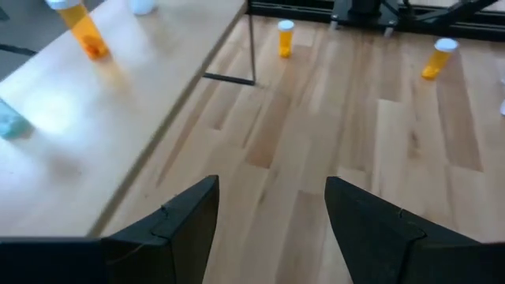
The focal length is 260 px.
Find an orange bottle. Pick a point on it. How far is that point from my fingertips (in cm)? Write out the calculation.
Where the fingertips would meet: at (277, 188), depth ~ 11.0 cm
Orange bottle: at (72, 11), depth ~ 23.5 cm
Ahead = object depth - fingertip depth = 23.5 - 11.0 = 12.5 cm
Right of the fingertips ~ -17.8 cm
Down from the fingertips ~ -14.2 cm
Straight-line distance = sqrt(ahead**2 + right**2 + down**2) = sqrt(12.5**2 + (-17.8)**2 + (-14.2)**2) = 26.0 cm
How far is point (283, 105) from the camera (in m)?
0.414
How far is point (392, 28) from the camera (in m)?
0.487
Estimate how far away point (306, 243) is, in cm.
29.0
